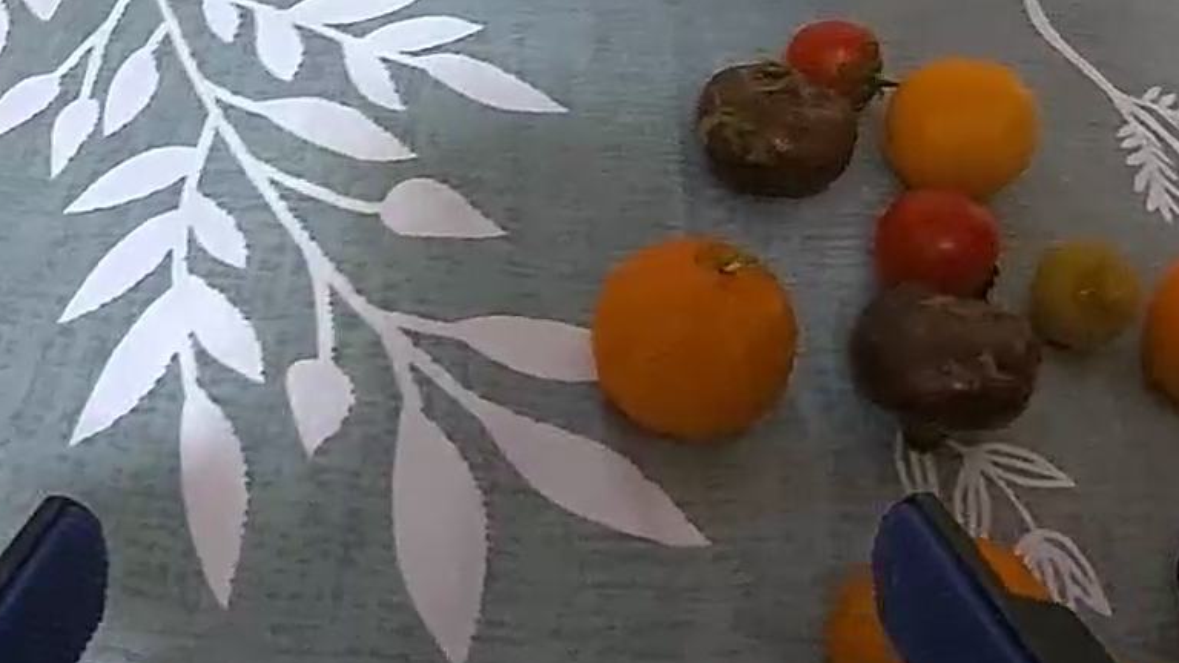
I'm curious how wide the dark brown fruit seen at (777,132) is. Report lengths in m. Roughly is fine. About 0.04 metres
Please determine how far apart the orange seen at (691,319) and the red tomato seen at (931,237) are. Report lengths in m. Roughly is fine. About 0.07 metres
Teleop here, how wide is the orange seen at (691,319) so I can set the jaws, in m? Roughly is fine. About 0.04 metres
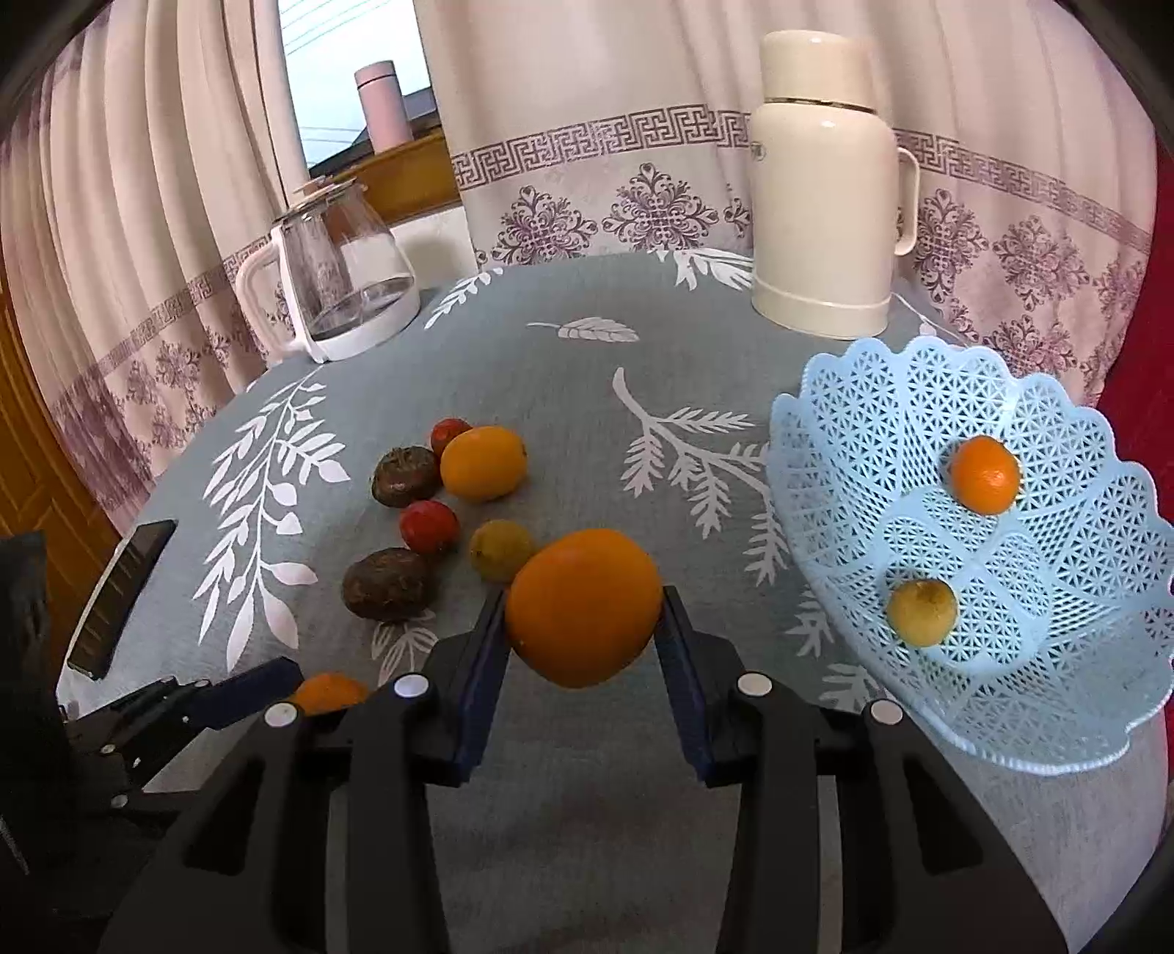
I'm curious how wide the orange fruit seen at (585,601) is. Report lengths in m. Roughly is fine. About 0.04 metres
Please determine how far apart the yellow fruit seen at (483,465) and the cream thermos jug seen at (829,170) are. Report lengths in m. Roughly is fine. About 0.30 metres
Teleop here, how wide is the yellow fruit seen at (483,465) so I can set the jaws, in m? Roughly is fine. About 0.04 metres
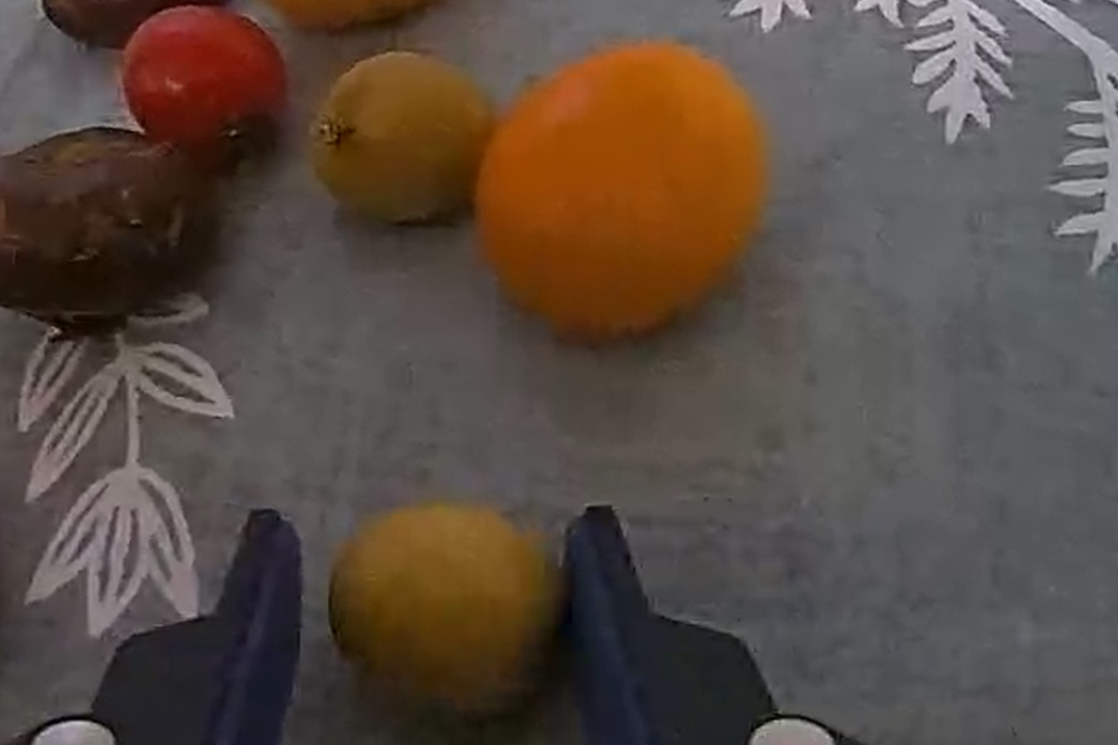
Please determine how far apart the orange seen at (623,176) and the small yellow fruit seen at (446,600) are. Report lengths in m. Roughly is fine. About 0.06 metres
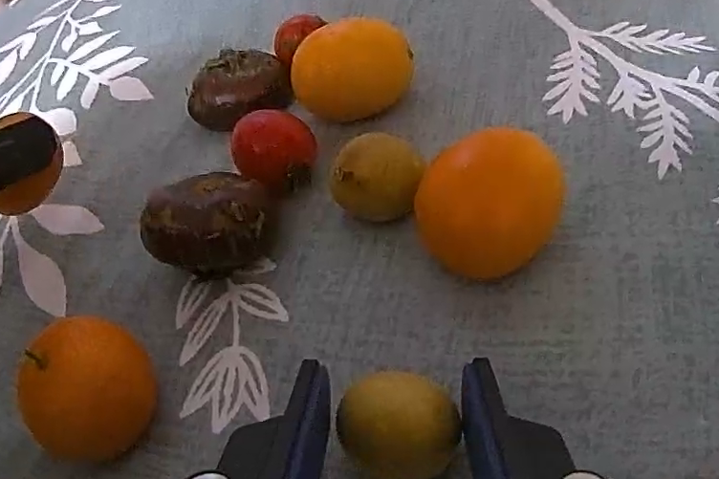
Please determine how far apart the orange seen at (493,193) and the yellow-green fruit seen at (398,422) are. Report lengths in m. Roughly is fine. About 0.06 metres
